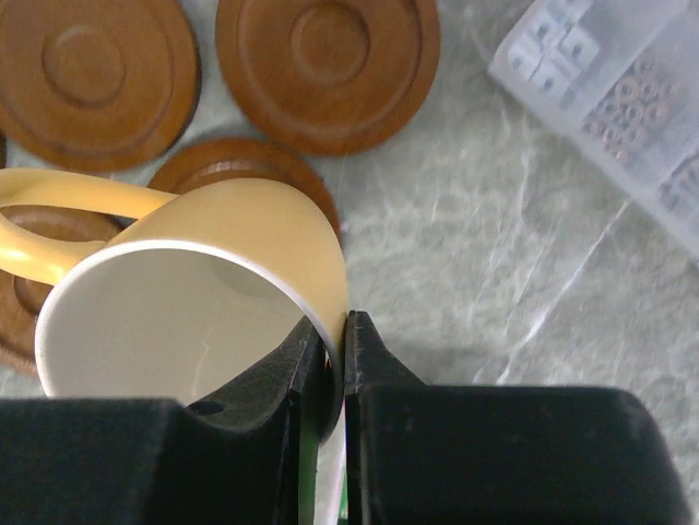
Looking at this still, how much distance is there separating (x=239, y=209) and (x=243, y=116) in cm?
12.9

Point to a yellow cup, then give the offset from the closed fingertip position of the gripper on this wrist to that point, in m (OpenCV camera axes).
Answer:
[202,284], offset (-0.054, -0.009, 0.038)

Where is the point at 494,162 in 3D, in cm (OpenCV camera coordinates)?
(7.9, -5.5, 25.8)

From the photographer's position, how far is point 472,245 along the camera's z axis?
0.271 m

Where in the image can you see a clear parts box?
[672, 131]

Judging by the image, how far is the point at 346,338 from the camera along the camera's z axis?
0.119 metres

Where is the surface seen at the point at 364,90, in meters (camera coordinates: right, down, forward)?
(0.007, -0.087, 0.239)

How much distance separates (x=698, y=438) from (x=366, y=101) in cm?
30.7

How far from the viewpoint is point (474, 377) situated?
293mm

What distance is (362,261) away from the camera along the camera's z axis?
0.271 meters

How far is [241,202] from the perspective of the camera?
0.470ft

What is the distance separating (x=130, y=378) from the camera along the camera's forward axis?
0.493 ft

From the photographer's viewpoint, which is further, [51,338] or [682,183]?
[682,183]

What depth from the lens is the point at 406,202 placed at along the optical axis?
0.263m

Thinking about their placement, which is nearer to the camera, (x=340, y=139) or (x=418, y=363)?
(x=340, y=139)

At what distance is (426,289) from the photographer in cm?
27.7

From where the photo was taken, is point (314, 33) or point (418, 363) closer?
point (314, 33)

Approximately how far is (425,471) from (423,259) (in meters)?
0.245

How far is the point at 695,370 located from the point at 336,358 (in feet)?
0.987
